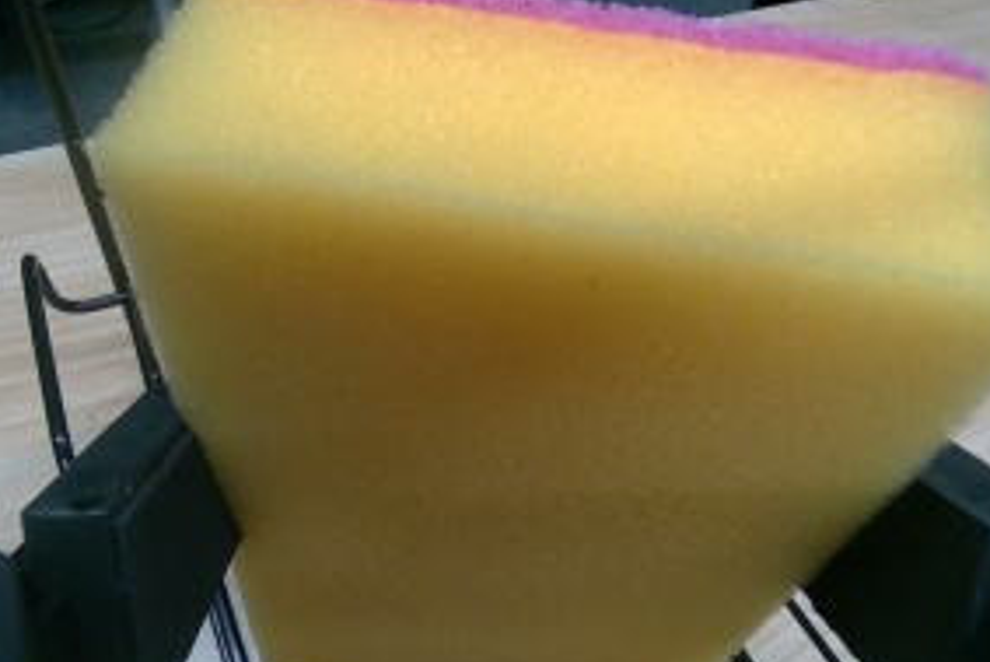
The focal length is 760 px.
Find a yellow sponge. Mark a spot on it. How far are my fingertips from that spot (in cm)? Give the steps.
Where the fingertips would meet: at (499, 418), depth ≈ 11.2 cm
Yellow sponge: at (564, 338), depth ≈ 5.2 cm
Forward = object depth - fingertip depth = 5.2 - 11.2 = -6.0 cm
Right of the fingertips ≈ -0.1 cm
Down from the fingertips ≈ -0.9 cm
Straight-line distance = sqrt(forward^2 + right^2 + down^2) = sqrt((-6.0)^2 + (-0.1)^2 + (-0.9)^2) = 6.1 cm
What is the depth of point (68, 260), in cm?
24.1
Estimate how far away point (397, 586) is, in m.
0.086
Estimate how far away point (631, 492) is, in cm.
6.4
